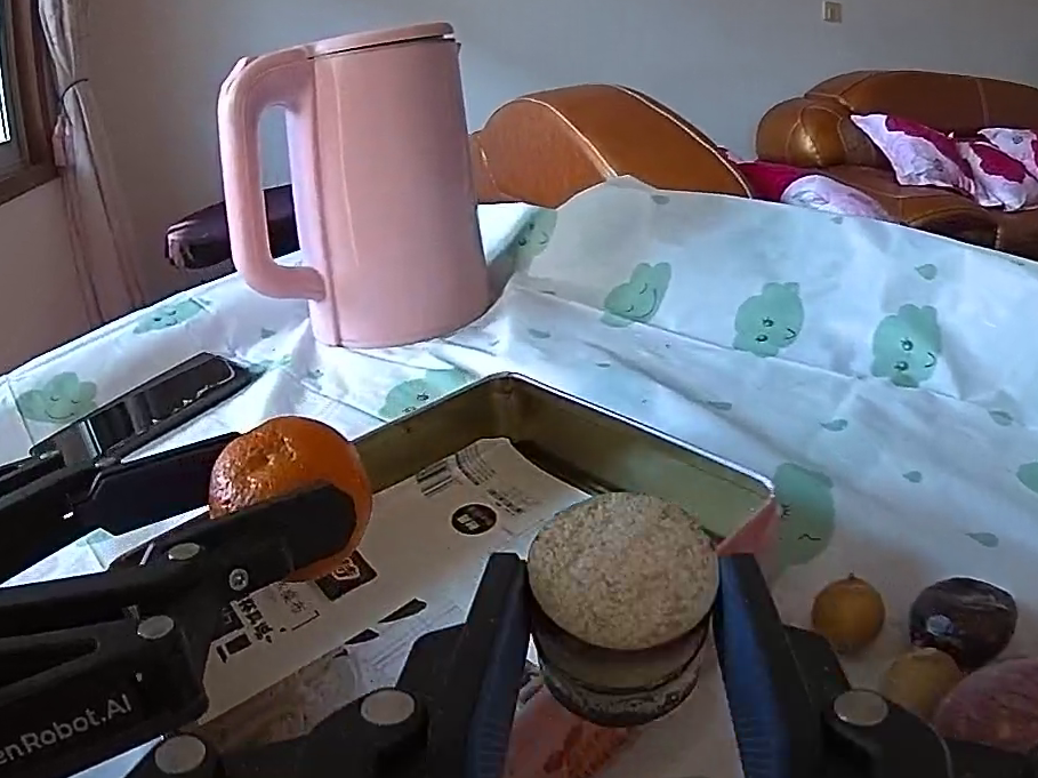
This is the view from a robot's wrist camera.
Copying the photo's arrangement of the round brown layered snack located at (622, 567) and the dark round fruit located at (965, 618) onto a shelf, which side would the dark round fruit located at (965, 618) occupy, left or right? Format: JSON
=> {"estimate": "right"}
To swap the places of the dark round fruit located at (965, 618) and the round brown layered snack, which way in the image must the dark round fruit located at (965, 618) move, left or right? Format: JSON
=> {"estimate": "left"}
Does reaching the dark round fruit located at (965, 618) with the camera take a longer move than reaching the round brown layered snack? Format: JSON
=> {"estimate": "yes"}
